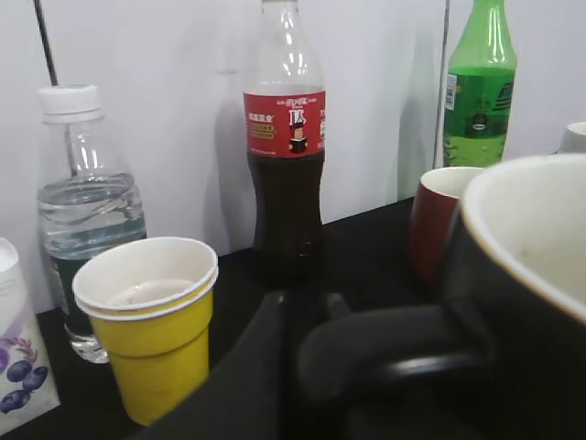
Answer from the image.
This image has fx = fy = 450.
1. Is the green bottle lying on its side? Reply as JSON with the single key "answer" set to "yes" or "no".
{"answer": "no"}
2. Judging by depth only, is the spot at pixel column 375, row 301 nearer to the viewer than the yellow paper cup at column 151, row 321?
Nope
3. Does the spot at pixel column 133, row 314 lie farther from the camera than the spot at pixel column 271, row 107?
Nope
4. Work out how far the spot at pixel column 360, row 298 is from the camera's viewpoint.
34.7 cm
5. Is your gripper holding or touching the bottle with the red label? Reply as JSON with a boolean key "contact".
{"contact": false}
6. Between the spot at pixel column 49, row 352 and the spot at pixel column 133, row 314, what's the distance?
13.9 cm
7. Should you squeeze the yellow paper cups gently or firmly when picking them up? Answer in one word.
Gently
